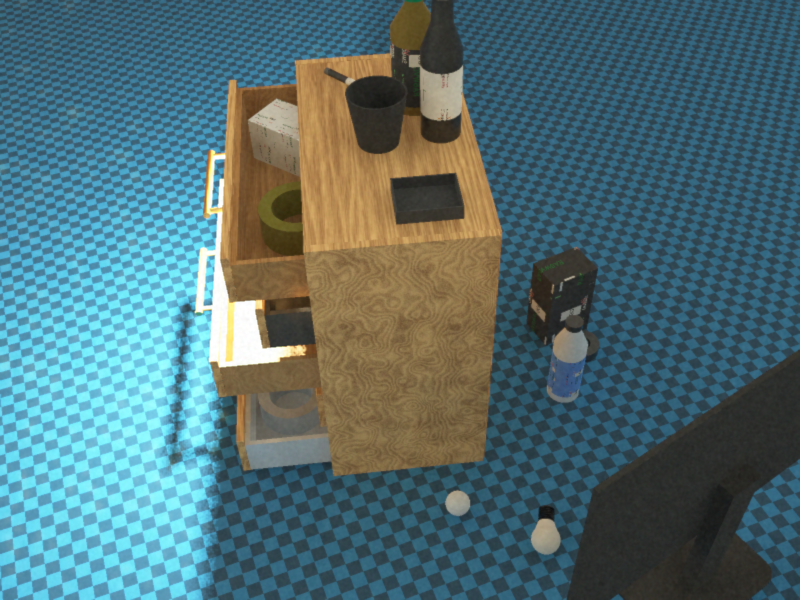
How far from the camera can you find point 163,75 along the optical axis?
95.20 inches

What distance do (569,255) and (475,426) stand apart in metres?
0.395

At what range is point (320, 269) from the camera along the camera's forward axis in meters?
1.167

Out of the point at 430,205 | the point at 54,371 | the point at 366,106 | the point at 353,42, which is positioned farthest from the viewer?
the point at 353,42

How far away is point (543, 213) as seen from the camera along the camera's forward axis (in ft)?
6.489

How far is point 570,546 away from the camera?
4.616ft

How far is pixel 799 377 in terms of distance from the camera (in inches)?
42.95

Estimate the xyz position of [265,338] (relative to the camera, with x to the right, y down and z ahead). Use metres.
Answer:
(-0.193, 0.055, 1.278)

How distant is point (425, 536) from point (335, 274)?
0.498 meters

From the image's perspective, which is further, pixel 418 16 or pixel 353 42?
pixel 353 42

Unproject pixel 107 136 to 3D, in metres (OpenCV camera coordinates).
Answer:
(-0.730, -0.408, 2.222)

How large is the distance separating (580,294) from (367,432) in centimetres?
49.4

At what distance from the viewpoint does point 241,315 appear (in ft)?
4.851

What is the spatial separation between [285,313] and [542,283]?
566mm

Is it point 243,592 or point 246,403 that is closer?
point 243,592

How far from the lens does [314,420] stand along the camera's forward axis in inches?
61.02

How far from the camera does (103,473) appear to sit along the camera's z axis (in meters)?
1.522
